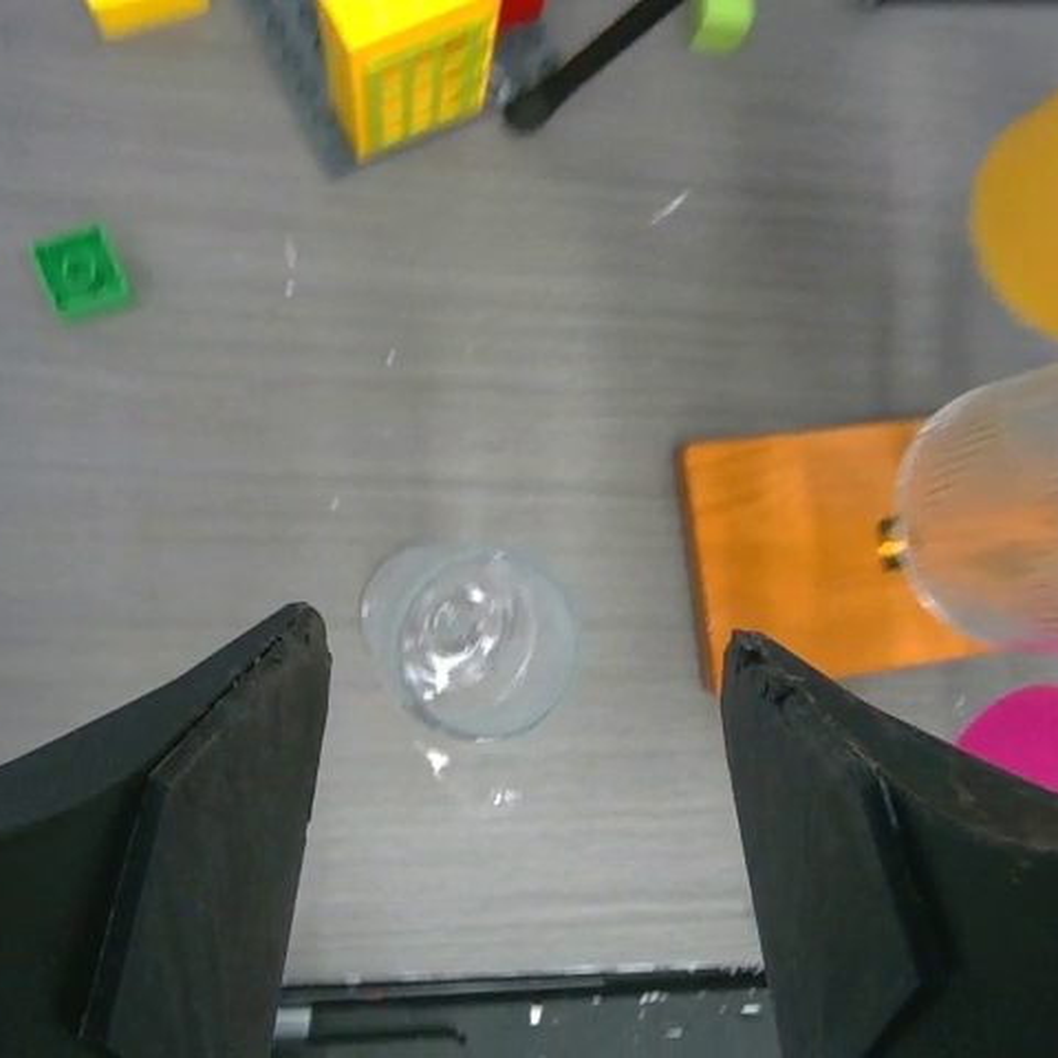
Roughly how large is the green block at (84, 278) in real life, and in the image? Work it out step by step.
Real size ≈ 3.7 cm
Endpoints: (68, 233), (97, 314)
Apparent size = √((97 - 68)² + (314 - 233)²) = 86 px
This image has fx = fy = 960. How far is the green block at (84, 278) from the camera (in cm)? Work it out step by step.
Depth = focal length × real size / apparent size = 960 × 3.7 / 86 = 41.3 cm
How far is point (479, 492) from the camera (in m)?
0.453
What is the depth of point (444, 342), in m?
0.454
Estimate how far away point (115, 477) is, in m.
0.425
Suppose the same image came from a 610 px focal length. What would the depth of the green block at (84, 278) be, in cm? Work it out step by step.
Depth = focal length × real size / apparent size = 610 × 3.7 / 86 = 26.2 cm
